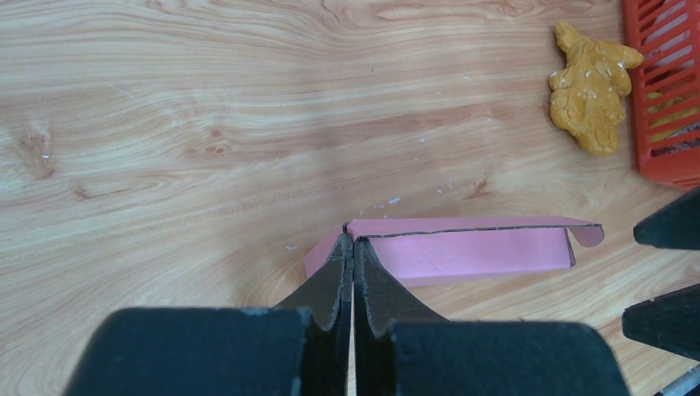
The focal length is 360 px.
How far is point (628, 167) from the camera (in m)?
0.340
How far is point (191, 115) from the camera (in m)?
0.218
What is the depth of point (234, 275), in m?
0.209
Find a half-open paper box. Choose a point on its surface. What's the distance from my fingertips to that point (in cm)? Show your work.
Where the fingertips would meet: pixel (353, 243), depth ≈ 14.9 cm
Half-open paper box: pixel (433, 251), depth ≈ 15.7 cm
Forward = object depth − fingertip depth = 15.7 − 14.9 = 0.8 cm
Right of the fingertips ≈ 3.5 cm
Down from the fingertips ≈ 0.5 cm
Total distance = √(forward² + right² + down²) = √(0.8² + 3.5² + 0.5²) = 3.6 cm
